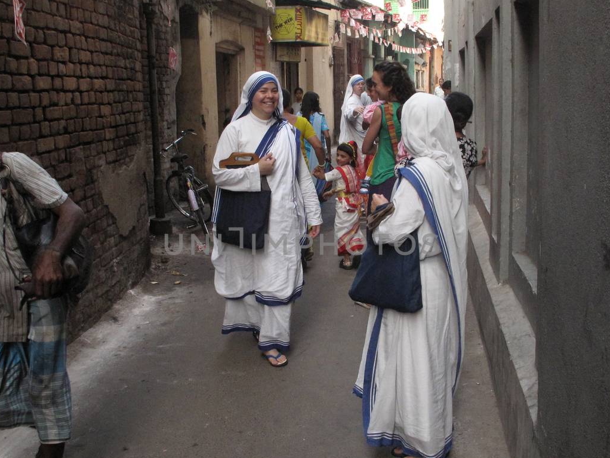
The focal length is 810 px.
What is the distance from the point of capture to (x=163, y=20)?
11.9m

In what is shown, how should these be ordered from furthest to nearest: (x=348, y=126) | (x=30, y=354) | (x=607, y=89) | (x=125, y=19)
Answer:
(x=348, y=126) > (x=125, y=19) > (x=30, y=354) > (x=607, y=89)

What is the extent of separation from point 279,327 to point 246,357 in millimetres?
371

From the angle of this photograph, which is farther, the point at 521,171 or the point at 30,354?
the point at 521,171

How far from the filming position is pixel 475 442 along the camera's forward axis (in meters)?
4.39

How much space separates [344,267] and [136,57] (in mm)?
3037

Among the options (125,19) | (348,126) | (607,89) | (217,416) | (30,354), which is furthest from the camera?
(348,126)

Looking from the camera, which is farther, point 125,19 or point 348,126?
point 348,126

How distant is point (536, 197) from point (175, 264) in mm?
5253

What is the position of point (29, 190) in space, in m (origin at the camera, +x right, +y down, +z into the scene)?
(-1.18, -0.17, 3.45)

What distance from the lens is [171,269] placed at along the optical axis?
28.2 ft

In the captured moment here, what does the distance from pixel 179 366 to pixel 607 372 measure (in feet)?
13.1

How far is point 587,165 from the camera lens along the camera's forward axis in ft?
7.79

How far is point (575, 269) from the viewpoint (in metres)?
2.55

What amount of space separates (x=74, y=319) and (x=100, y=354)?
340 millimetres

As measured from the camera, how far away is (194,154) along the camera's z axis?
549 inches

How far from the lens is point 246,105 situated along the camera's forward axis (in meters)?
5.91

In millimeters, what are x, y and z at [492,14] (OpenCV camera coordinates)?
(1430, -1638, 6227)

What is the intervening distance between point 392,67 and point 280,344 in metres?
2.07

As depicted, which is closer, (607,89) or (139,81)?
(607,89)

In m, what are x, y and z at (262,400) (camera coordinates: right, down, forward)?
(-0.27, 1.07, 5.03)

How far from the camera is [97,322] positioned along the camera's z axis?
6560mm

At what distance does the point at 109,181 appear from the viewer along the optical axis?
22.5ft
